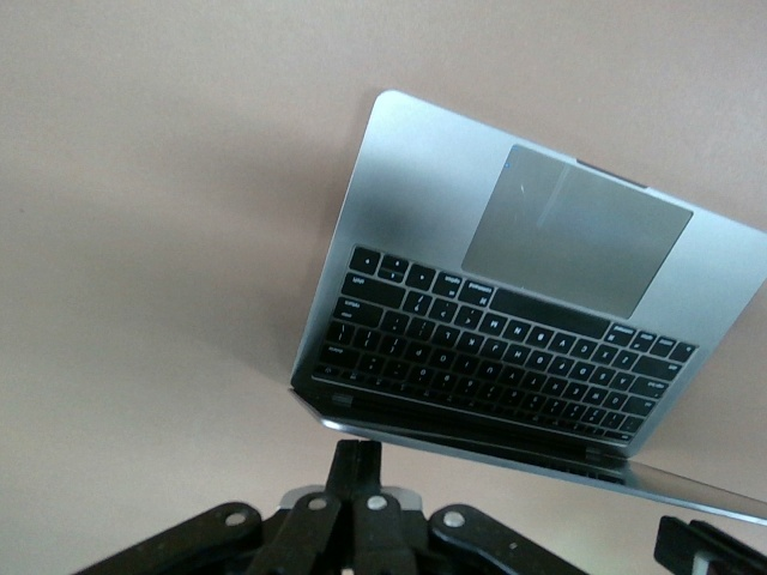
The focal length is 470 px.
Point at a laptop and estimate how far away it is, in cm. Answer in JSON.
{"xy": [520, 304], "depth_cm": 31.9}
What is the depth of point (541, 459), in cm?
29.2
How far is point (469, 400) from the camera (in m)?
0.352
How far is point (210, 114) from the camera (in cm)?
25.5
